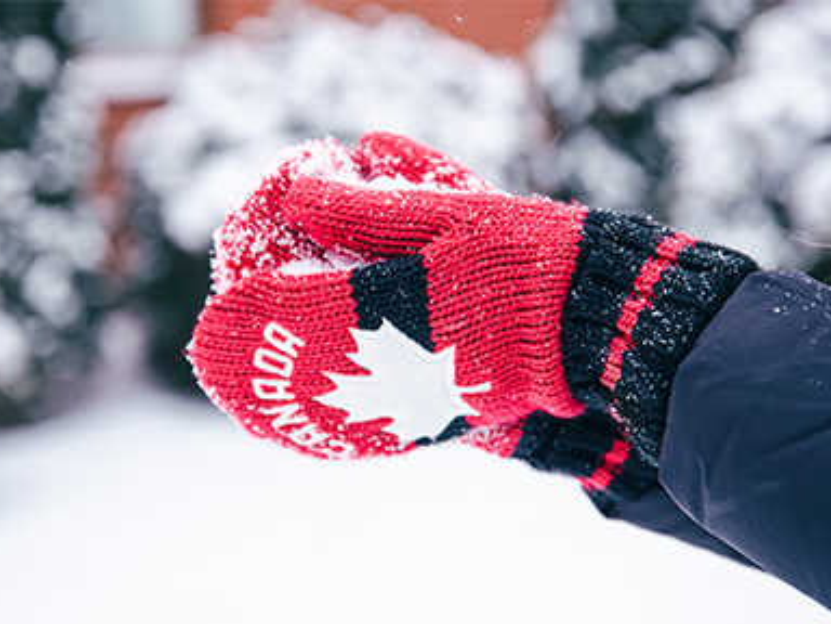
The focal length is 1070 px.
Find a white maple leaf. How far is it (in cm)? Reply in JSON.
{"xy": [401, 386], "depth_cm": 51.1}
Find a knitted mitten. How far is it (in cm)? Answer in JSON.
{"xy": [466, 330], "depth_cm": 49.2}
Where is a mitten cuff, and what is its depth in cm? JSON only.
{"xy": [639, 317], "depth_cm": 45.8}
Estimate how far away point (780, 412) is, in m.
0.403
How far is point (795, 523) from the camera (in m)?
0.395
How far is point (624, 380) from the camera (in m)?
0.467
